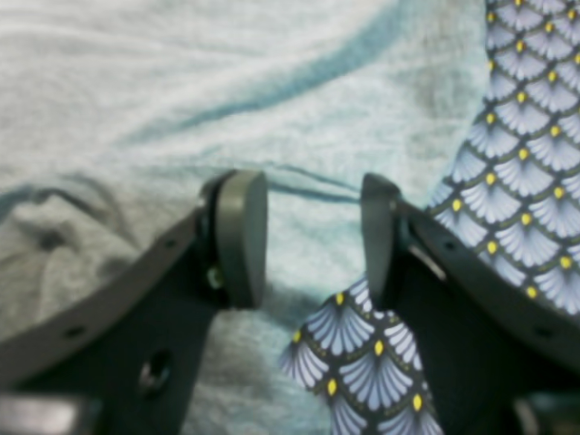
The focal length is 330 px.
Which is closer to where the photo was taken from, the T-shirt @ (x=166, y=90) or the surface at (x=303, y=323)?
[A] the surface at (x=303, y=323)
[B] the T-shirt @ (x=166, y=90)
A
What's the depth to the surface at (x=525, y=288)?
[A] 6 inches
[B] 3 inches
A
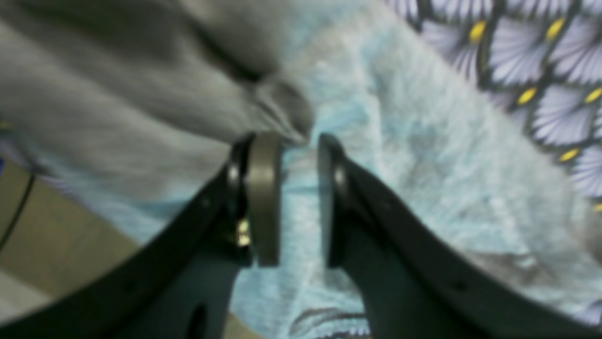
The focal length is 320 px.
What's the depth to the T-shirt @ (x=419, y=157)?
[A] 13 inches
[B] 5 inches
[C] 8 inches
B
